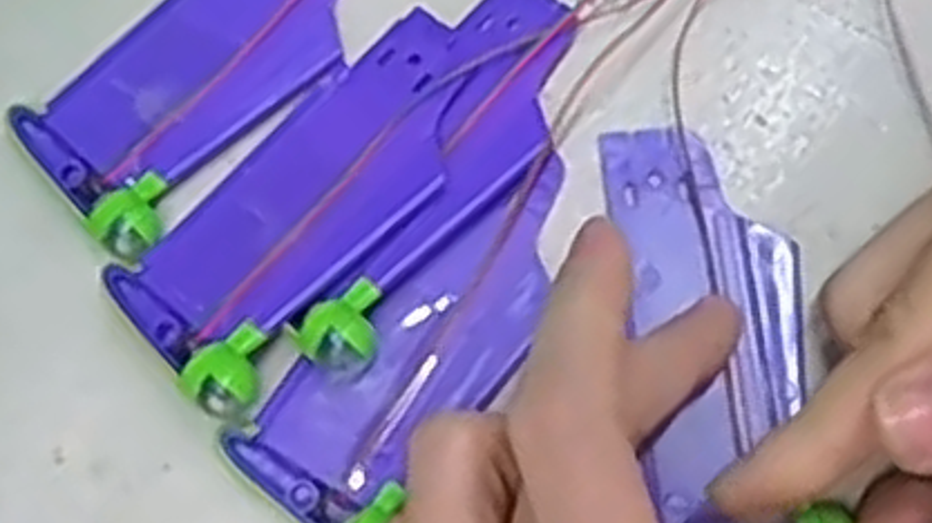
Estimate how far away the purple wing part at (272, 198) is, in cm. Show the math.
Edge pixels: (124, 314), (452, 31)
True size ≈ 8.8 cm
Size in the image = √((452 - 124)² + (314 - 31)²) = 433 px
Focal length ≈ 1330 px
Depth = focal length × true size / size in the image = 1330 × 8.8 / 433 = 27.0 cm
